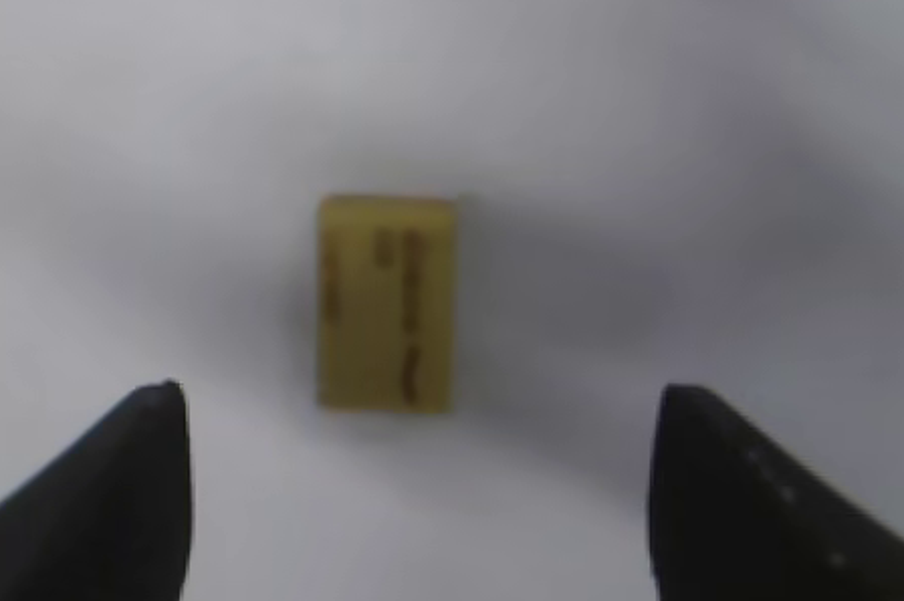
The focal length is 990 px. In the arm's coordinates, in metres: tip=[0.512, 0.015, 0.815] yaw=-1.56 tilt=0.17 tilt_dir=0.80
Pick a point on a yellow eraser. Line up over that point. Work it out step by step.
Yellow eraser: at (388, 299)
Where the gripper would land: (436, 353)
Gap right in the picture ≈ -0.008 m
Gap up in the picture ≈ 0.008 m
Picture right, in the arm's axes = (cos(yaw), sin(yaw)) = (cos(-1.56), sin(-1.56)) = (0.011, -1.000)
Picture up, in the arm's axes = (-sin(yaw), cos(yaw)) = (1.000, 0.011)
Move = gap right * picture right + gap up * picture up = -0.008 * (0.011, -1.000) + 0.008 * (1.000, 0.011) = (0.008, 0.008) m
New position = tip + move = (0.512, 0.015) + (0.008, 0.008) = (0.520, 0.023) m
Length of the move = sqrt(0.008^2 + 0.008^2) = 0.011 m
Already lined up (within 0.02 m)? 0.011 < 0.02, so yes
